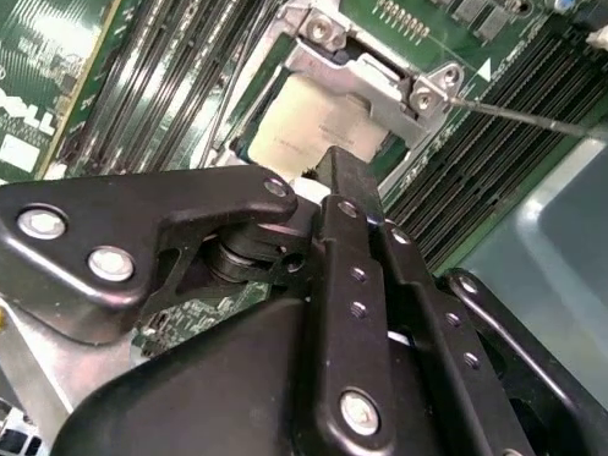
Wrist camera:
### Checking: how far is the point at x=396, y=1 from my camera right now (millimeters)? A rough figure will do. Spell it out.
One hundred sixty-two millimetres.

### I need to know: is the point at x=169, y=84 over 80 millimetres from the camera?
Yes.

### Depth reading at the point at x=412, y=296 (millimeters)? A rough figure will do. Spell it out.
One hundred one millimetres.

